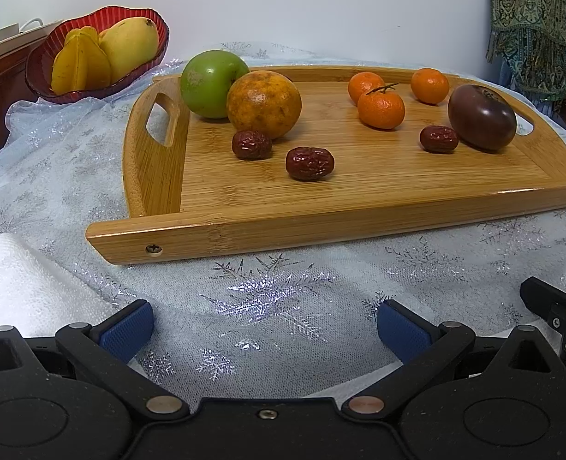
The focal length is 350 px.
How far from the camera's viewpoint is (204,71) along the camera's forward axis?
0.239 metres

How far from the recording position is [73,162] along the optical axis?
0.245m

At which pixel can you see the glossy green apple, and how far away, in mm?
(207, 79), 239 mm

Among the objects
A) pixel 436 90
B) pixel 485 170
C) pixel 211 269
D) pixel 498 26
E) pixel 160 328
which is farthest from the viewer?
pixel 498 26

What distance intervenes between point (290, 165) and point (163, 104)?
14.8 centimetres

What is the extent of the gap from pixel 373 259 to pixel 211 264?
0.083 m

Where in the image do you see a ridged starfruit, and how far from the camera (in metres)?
(78,62), 0.310 metres

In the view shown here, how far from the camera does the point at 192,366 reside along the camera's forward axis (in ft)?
0.426

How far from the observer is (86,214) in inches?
7.69

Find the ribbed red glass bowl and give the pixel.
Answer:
[38,65]

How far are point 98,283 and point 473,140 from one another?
28.6 centimetres

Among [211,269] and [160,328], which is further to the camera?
[211,269]

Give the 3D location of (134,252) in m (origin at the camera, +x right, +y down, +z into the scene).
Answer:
(-0.071, 0.011, 0.154)

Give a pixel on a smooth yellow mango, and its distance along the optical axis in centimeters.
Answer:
(128, 46), 34.7 centimeters

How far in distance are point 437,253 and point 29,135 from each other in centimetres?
38.8

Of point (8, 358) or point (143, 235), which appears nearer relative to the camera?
point (8, 358)

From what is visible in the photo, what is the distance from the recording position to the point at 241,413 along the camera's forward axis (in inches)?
2.34

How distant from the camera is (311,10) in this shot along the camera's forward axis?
1.887ft

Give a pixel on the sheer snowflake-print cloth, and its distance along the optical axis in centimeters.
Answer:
(269, 291), 15.8 centimeters

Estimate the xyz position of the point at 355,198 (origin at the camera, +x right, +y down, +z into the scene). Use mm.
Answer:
(36, -15, 167)

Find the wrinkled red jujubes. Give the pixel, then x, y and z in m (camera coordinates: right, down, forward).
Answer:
(309, 163), at (0.016, -0.039, 0.198)

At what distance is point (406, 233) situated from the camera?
188 mm

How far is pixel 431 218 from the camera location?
0.589 feet
